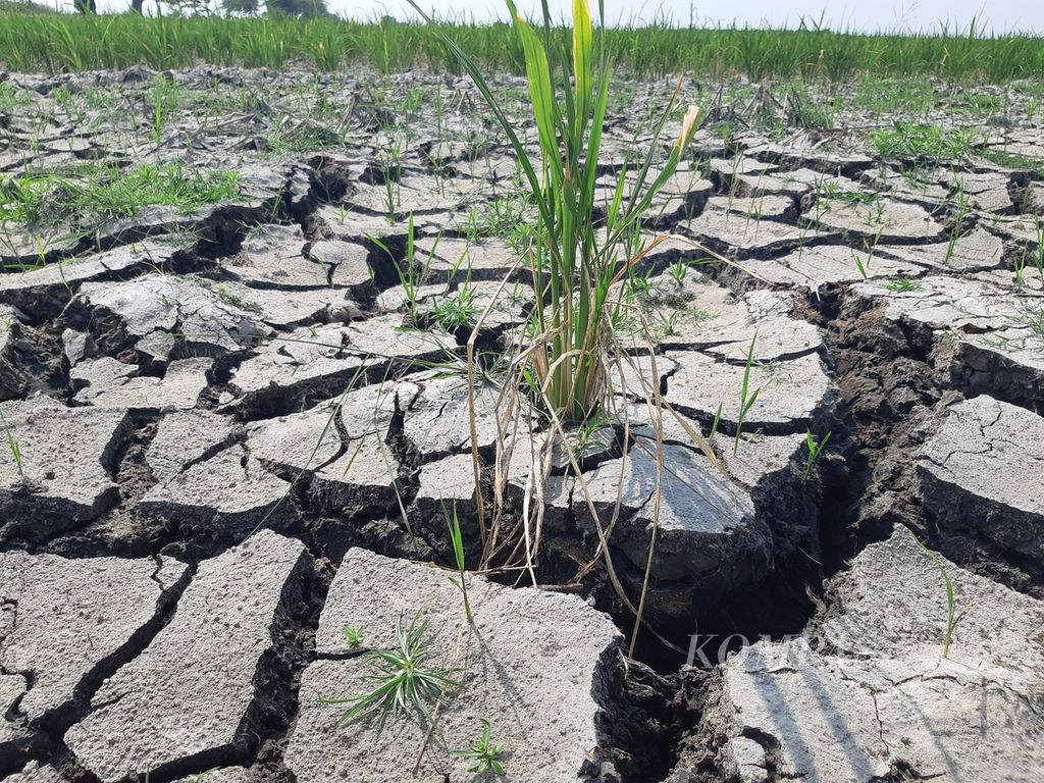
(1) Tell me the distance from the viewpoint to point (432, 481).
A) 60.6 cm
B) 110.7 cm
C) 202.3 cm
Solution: B
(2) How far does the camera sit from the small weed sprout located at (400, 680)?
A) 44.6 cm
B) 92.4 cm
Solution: B
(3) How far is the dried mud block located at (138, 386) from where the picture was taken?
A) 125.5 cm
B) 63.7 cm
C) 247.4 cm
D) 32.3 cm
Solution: A
